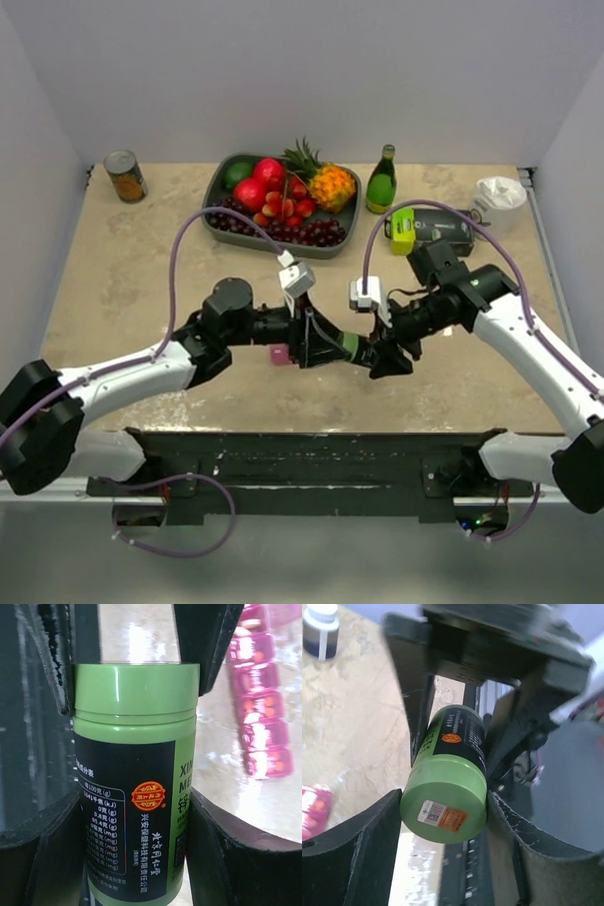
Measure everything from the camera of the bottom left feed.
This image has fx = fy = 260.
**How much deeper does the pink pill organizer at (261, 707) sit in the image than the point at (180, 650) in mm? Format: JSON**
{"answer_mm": 155}

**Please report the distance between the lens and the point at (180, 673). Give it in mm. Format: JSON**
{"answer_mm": 84}

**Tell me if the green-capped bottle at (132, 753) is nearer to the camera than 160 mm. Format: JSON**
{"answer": true}

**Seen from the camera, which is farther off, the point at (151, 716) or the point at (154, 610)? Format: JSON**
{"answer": "point at (154, 610)"}

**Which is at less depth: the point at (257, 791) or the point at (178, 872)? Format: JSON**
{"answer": "point at (178, 872)"}

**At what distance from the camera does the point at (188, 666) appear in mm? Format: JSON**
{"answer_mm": 86}

